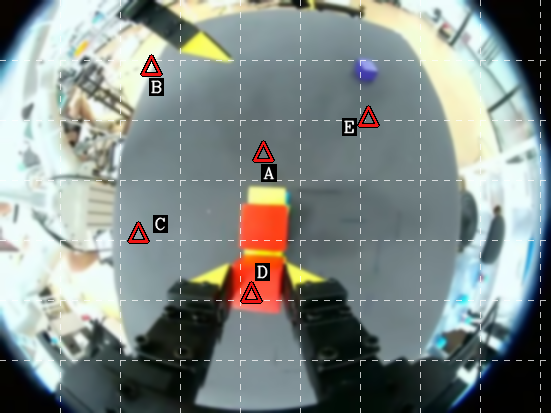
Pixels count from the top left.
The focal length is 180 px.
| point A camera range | 9.5 inches |
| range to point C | 10.1 inches |
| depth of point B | 49.2 inches |
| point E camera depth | 8.9 inches |
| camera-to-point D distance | 3.8 inches |
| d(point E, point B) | 84.5 inches |
